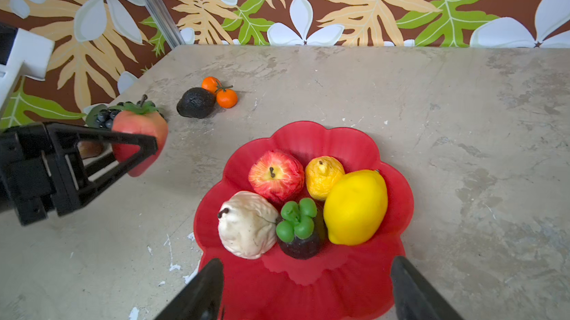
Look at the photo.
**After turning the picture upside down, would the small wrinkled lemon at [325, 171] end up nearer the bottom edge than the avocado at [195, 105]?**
No

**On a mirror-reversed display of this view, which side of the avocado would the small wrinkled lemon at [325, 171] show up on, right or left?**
Left

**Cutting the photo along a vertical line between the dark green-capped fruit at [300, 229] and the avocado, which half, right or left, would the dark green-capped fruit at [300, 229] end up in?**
Right

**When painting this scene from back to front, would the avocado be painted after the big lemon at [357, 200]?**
No

